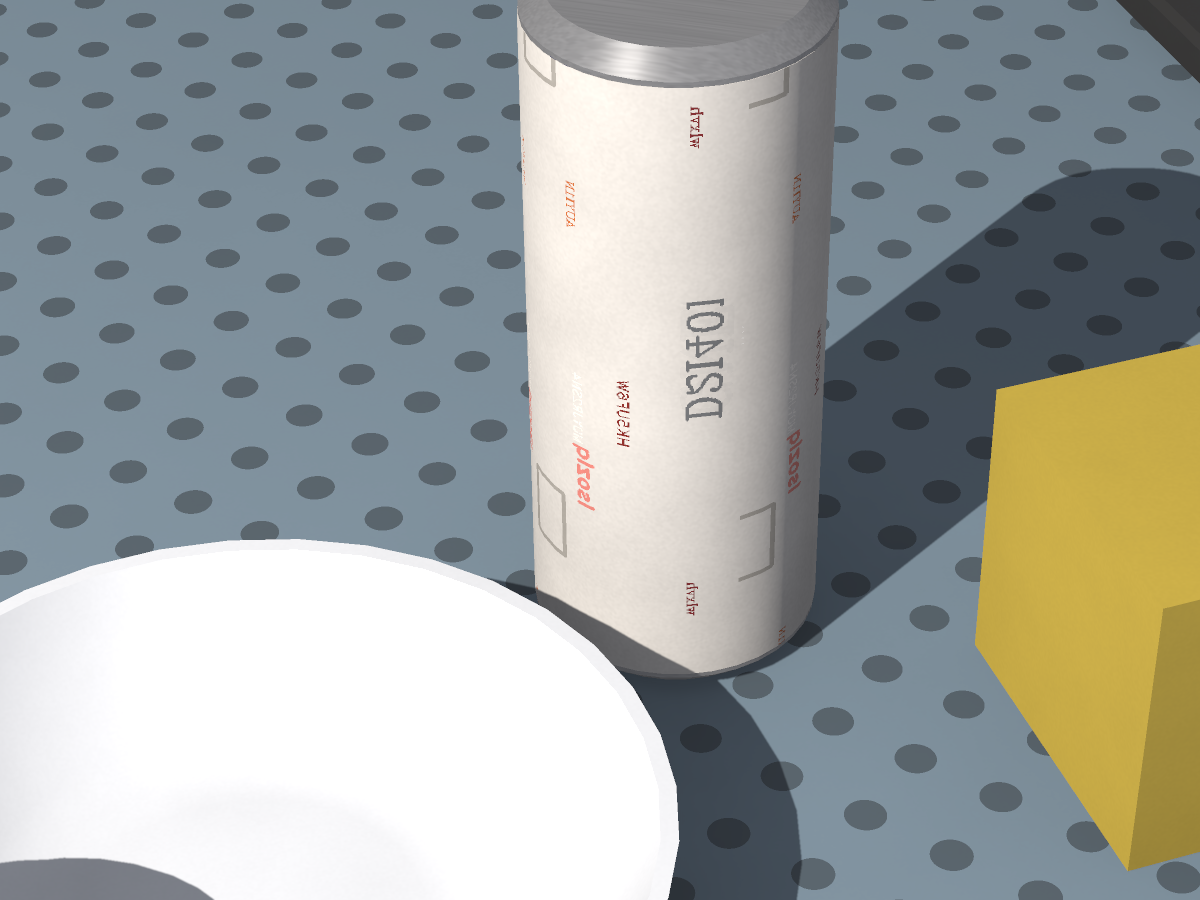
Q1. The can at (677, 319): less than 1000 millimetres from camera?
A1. Yes

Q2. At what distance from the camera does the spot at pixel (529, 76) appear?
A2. Around 494 millimetres

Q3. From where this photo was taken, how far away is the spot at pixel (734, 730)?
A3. Around 547 millimetres

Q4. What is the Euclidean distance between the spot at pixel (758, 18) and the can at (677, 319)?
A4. Around 53 millimetres

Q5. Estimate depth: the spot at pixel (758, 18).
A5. Around 484 millimetres

